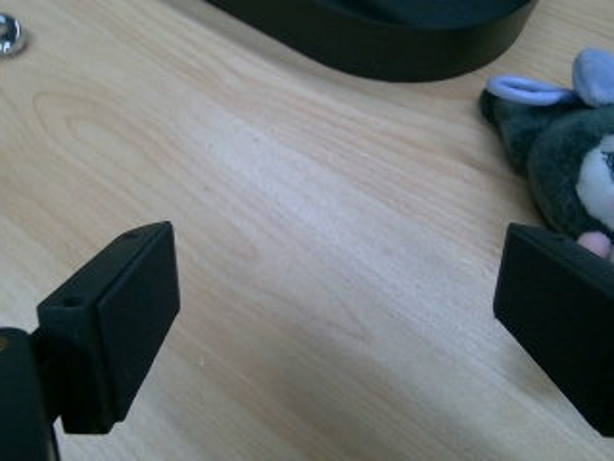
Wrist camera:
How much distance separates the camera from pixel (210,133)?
177 mm.
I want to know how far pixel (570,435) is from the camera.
133 mm.
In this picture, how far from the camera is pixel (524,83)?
168 mm.
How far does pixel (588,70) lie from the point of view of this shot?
148 mm.
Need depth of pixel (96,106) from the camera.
180 mm.
